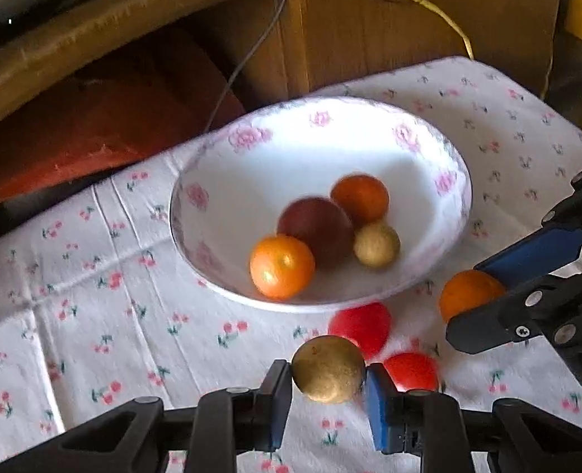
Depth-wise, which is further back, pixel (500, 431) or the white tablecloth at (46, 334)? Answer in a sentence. Of pixel (500, 431) and the white tablecloth at (46, 334), the one farther from the camera is the white tablecloth at (46, 334).
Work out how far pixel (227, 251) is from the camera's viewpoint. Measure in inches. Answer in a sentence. In camera coordinates, pixel (227, 251) has a depth of 9.7 inches.
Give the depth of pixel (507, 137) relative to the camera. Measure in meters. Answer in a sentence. Measured from the camera, pixel (507, 137) is 0.300 meters away.
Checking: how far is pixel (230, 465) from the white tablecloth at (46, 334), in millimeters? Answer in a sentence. As the crow flies, pixel (230, 465) to the white tablecloth at (46, 334) is 219 millimeters.
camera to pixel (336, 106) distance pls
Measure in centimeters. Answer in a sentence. Measured from the camera, pixel (336, 106) is 30.1 centimeters away.
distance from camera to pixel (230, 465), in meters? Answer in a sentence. The depth of pixel (230, 465) is 0.069 meters.
